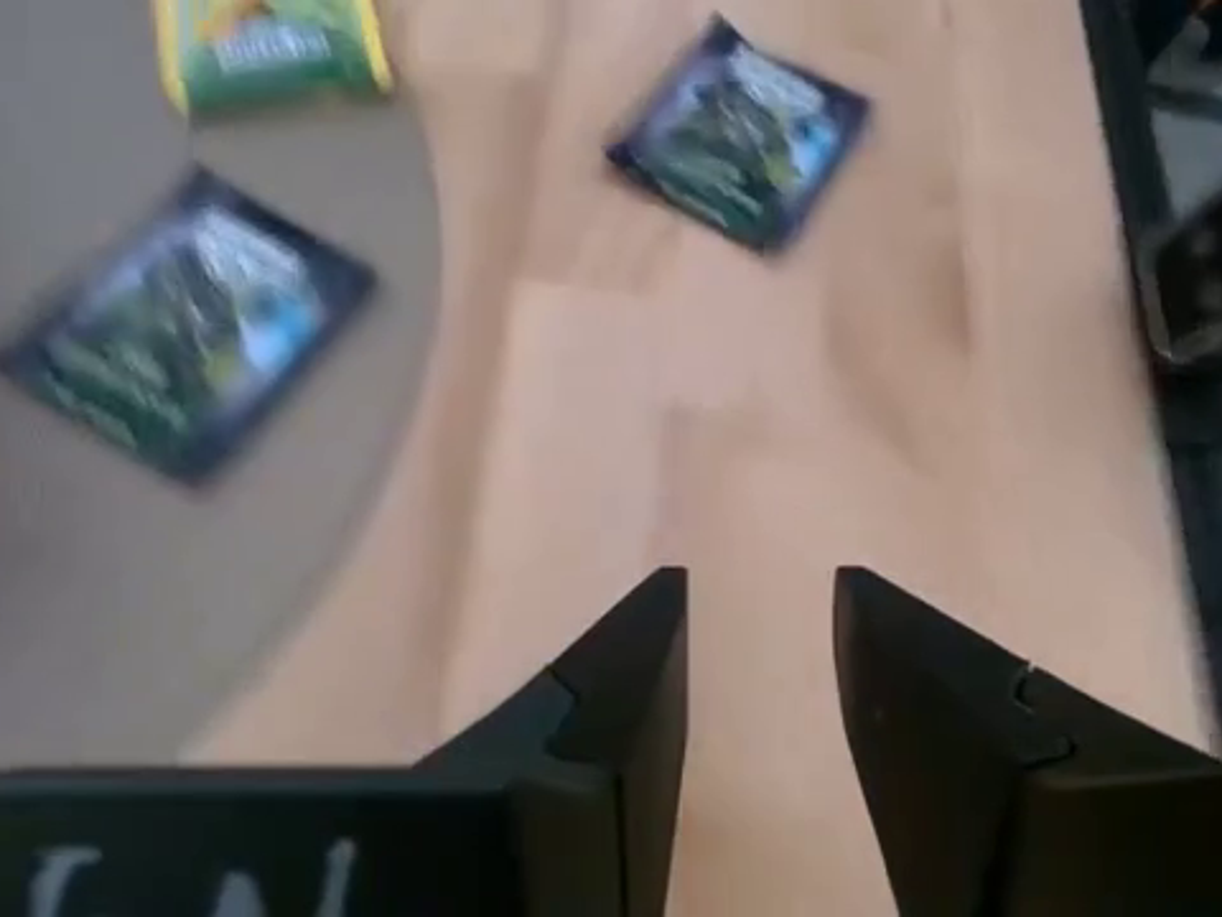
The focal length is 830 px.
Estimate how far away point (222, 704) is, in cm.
18.7
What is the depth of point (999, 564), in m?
0.227
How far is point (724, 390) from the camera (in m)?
0.236
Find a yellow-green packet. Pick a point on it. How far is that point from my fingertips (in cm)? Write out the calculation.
Where the fingertips would meet: pixel (765, 610), depth ≈ 11.0 cm
Yellow-green packet: pixel (255, 52), depth ≈ 25.0 cm
Ahead = object depth - fingertip depth = 25.0 - 11.0 = 14.0 cm
Right of the fingertips ≈ -14.3 cm
Down from the fingertips ≈ -14.6 cm
Straight-line distance = sqrt(ahead^2 + right^2 + down^2) = sqrt(14.0^2 + (-14.3)^2 + (-14.6)^2) = 24.8 cm
